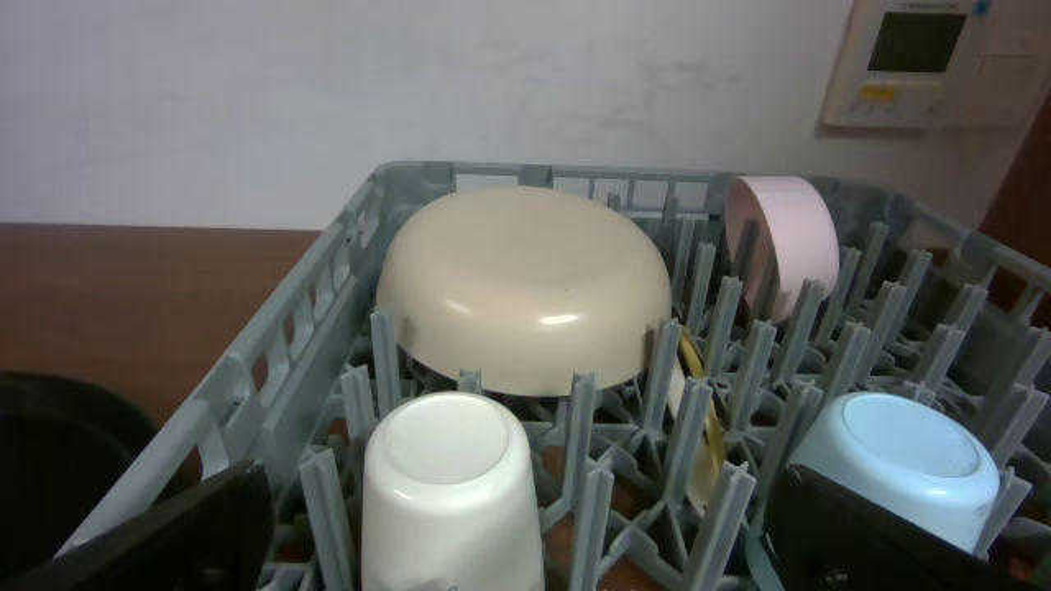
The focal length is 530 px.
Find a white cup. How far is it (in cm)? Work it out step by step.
Pixel: (450, 526)
Endpoints: (365, 491), (534, 491)
Span in the image = 534 - 365 = 169 px
True span ≈ 5.7 cm
Distance = focal length × true span / span in the image = 530 × 5.7 / 169 = 17.9 cm
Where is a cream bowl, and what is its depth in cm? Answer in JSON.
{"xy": [523, 294], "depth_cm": 29.2}
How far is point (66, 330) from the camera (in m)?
0.430
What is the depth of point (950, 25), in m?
0.502
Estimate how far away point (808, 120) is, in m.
0.558
